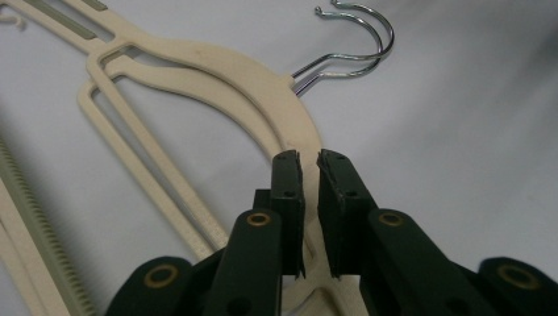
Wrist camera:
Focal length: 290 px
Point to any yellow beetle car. I can't find the yellow beetle car in this picture.
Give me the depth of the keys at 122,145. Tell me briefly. No keys in view, so I can't say.
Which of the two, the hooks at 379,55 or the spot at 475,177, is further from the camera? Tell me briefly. Looks like the hooks at 379,55.
